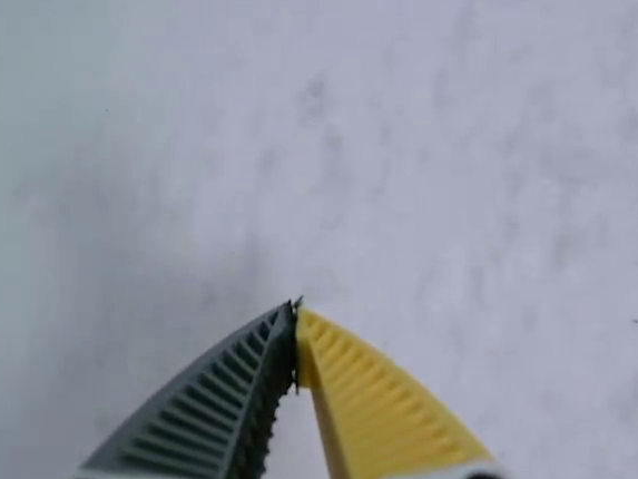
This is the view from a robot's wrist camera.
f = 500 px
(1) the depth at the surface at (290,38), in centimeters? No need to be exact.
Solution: Close to 20 centimeters.
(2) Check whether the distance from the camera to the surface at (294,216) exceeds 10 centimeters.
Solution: Yes
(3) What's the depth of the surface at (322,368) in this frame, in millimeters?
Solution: Around 107 millimeters.
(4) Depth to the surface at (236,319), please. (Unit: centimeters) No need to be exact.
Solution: The camera is 17 centimeters from the surface at (236,319).
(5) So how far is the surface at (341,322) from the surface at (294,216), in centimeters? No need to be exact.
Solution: Roughly 4 centimeters.
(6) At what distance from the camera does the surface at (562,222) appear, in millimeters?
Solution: About 163 millimeters.
